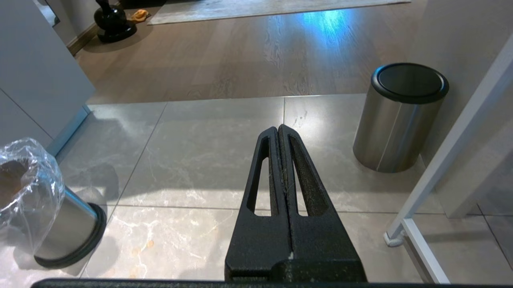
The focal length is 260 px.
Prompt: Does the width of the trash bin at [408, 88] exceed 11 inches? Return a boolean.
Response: false

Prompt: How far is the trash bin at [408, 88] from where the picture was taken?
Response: ~28.4 inches

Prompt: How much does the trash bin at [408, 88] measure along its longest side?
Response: ~14.1 inches

